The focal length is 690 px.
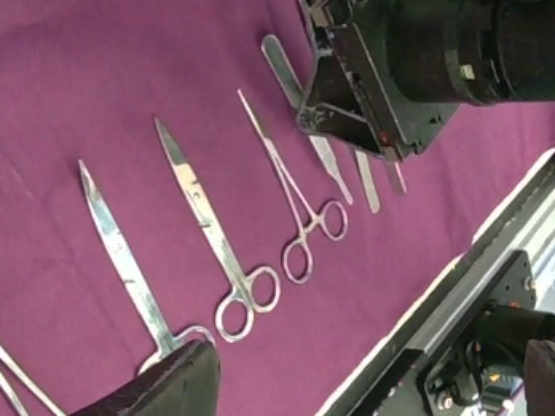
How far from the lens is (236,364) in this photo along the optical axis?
1.334 ft

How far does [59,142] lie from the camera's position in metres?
0.33

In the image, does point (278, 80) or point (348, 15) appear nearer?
point (348, 15)

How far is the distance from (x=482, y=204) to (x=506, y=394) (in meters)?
0.18

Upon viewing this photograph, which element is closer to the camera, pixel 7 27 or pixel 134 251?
pixel 7 27

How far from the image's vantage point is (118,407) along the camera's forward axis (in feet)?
0.34

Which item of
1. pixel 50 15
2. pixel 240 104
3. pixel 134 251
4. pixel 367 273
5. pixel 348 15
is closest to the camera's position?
pixel 348 15

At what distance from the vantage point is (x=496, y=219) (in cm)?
63.4

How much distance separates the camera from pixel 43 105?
32.1 centimetres

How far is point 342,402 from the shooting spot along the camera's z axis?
1.615 ft

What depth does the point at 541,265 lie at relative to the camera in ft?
2.27

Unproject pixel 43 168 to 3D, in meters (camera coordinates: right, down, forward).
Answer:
(-0.102, -0.017, 0.322)

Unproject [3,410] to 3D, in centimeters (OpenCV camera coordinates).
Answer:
(-11.9, 8.9, 31.4)

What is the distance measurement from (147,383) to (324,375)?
0.36 metres

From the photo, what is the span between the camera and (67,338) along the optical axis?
0.33 m

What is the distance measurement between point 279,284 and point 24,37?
0.20 meters

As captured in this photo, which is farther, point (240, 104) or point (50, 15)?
point (240, 104)

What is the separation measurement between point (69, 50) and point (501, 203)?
1.396 feet

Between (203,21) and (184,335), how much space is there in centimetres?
16.8

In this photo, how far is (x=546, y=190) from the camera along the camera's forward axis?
0.70m

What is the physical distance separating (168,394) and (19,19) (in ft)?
0.80

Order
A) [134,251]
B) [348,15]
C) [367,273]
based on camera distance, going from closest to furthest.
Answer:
1. [348,15]
2. [134,251]
3. [367,273]

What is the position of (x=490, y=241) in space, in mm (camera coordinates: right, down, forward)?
(199, 31, 625)
